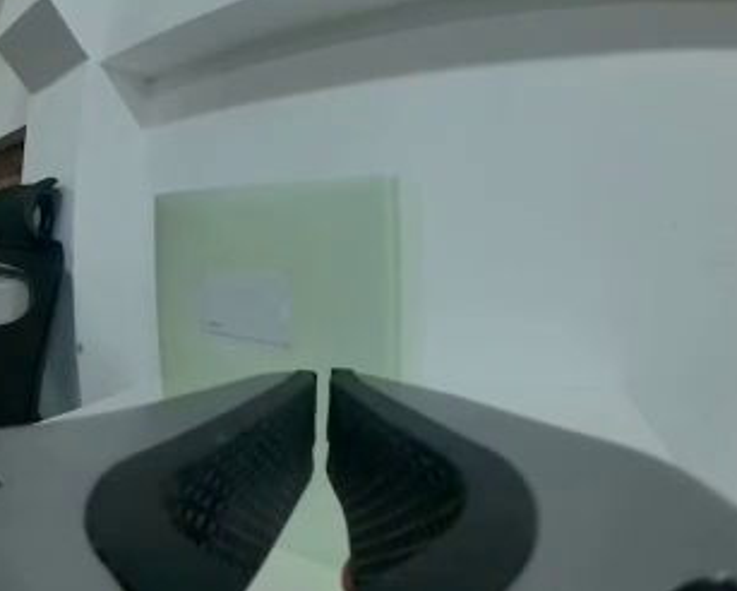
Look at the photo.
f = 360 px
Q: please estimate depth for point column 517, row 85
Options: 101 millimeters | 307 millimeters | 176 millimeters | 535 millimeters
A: 535 millimeters
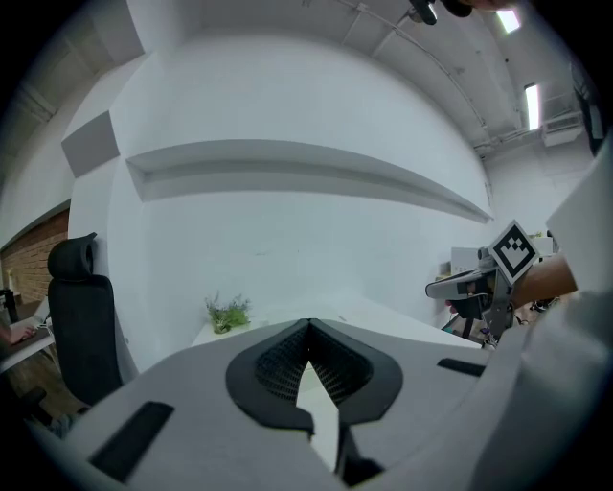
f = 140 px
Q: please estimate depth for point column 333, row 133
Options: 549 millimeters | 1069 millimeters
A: 549 millimeters
